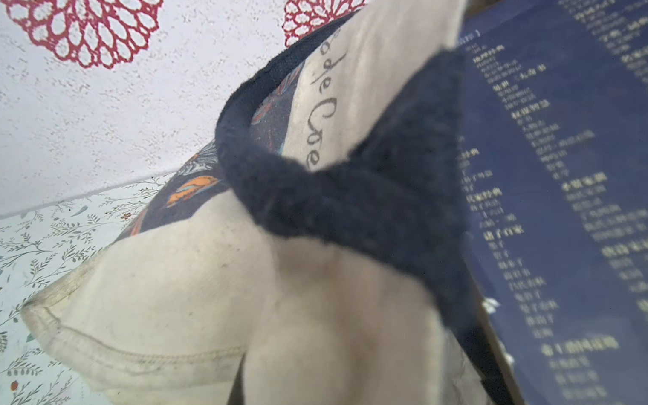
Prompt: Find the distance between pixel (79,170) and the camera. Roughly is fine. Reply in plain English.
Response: Its depth is about 0.45 m.

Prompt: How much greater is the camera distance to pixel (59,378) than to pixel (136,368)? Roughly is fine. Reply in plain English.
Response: About 0.13 m.

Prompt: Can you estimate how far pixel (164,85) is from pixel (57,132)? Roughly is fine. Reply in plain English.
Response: About 0.19 m apart.

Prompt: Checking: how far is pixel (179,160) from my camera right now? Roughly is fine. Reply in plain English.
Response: 0.51 m, roughly.

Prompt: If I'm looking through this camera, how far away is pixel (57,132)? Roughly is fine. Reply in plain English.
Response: Maybe 0.41 m.

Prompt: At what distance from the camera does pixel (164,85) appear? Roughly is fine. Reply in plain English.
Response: It's 0.44 m away.

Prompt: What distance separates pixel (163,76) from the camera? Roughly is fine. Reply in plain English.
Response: Estimated at 0.43 m.

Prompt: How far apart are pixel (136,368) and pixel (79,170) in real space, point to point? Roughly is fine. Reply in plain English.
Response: It's about 0.51 m.

